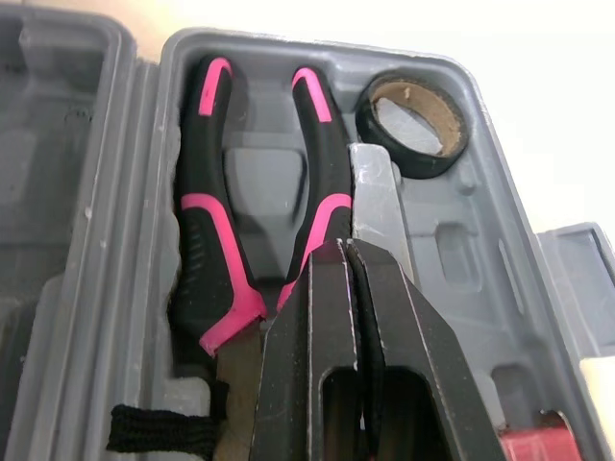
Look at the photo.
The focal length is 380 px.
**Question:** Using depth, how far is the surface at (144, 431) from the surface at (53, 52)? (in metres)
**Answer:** 0.110 metres.

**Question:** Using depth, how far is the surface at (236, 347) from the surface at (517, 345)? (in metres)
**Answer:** 0.083 metres.

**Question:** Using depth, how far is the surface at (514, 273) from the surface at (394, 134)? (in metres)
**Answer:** 0.061 metres.

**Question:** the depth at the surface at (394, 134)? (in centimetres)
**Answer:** 13.6 centimetres.

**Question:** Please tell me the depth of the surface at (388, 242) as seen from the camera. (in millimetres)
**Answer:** 113 millimetres.

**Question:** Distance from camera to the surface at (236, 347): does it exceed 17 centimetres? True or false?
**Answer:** False.

